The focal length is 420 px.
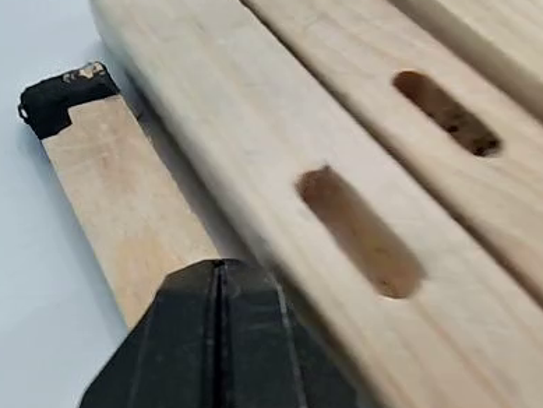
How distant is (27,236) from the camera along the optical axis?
116 millimetres

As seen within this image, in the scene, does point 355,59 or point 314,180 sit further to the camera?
point 355,59

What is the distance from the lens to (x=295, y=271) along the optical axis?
88 millimetres

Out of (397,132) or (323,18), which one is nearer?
(397,132)

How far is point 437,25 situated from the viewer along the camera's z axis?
0.133m

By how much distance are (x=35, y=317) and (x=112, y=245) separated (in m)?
0.032

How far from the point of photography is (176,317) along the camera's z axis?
0.067 metres

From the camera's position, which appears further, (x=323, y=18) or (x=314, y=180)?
(x=323, y=18)

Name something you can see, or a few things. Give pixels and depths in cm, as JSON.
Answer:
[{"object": "black-tipped crossbar", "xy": [115, 178], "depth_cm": 10.9}]

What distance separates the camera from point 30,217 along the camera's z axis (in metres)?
0.119

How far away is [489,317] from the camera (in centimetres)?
8.4

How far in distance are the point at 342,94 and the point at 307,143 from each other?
0.84 inches

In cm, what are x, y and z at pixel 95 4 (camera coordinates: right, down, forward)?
(-5.7, -6.4, 13.8)

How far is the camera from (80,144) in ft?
0.376

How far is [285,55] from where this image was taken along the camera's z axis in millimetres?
119

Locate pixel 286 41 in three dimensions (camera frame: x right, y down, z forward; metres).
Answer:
(0.004, -0.046, 0.129)

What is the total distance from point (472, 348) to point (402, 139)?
0.050 meters

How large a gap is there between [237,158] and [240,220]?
15mm
